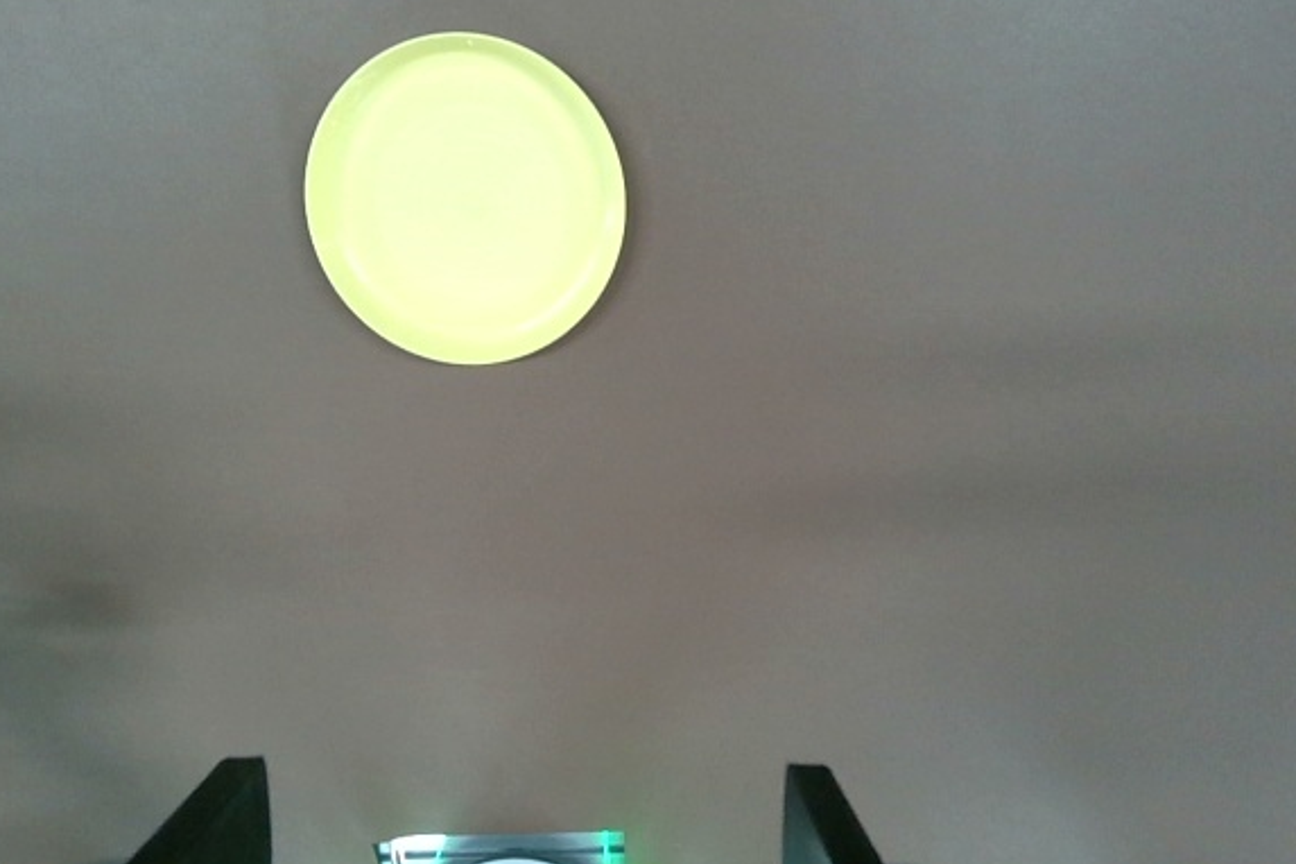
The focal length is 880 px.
Query: Looking at the yellow plate located at column 464, row 170, how wide is it in centimeters? No need to be exact. Digits only.
Result: 19
